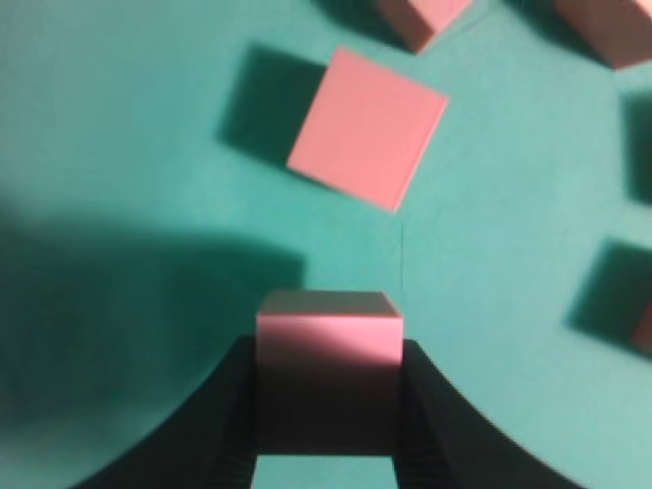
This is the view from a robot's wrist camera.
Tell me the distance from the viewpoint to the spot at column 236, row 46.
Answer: 14.6cm
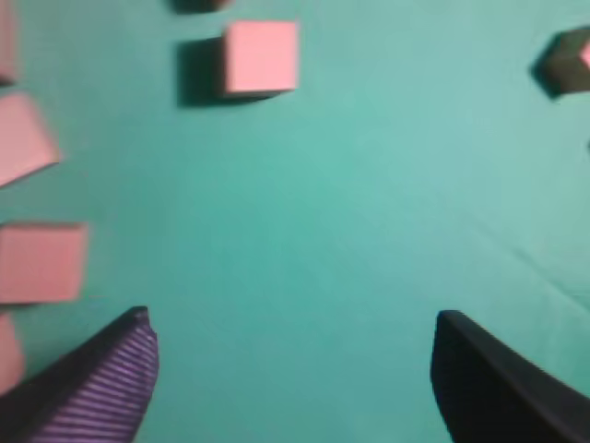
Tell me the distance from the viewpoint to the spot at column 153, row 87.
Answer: 21.3cm
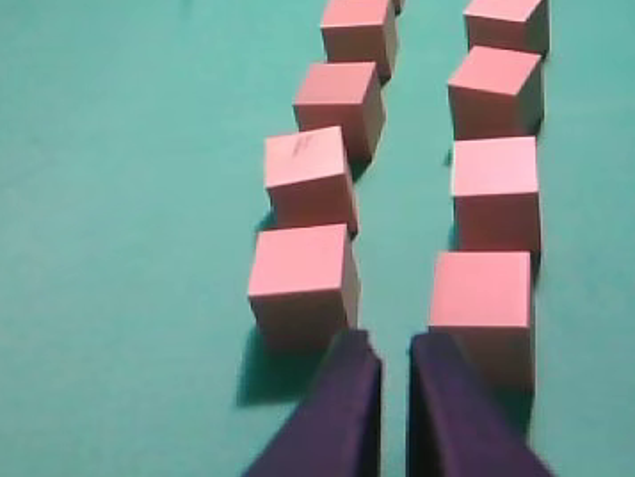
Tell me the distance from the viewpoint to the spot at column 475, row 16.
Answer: 38.1cm
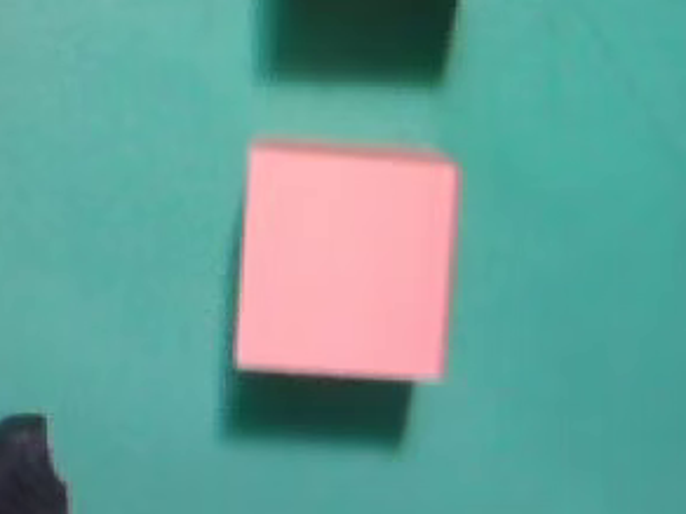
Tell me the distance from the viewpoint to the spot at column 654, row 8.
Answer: 18.6cm
